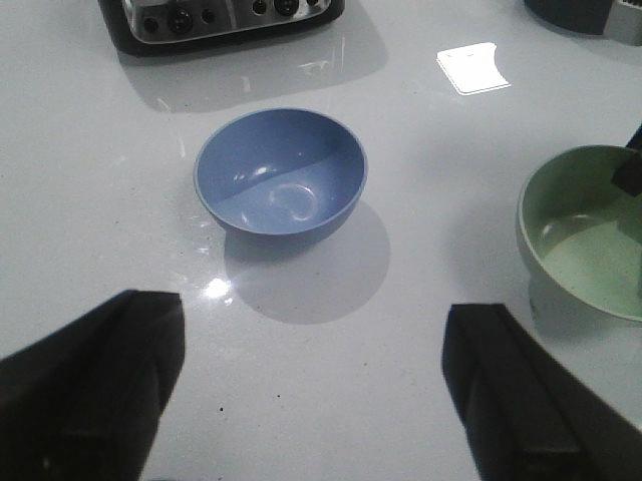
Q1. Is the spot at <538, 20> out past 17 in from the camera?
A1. Yes.

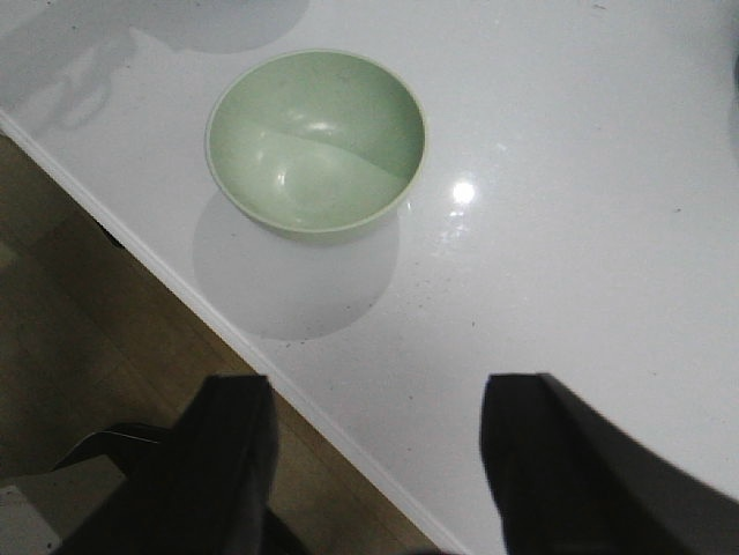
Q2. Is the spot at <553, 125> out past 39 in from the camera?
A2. No.

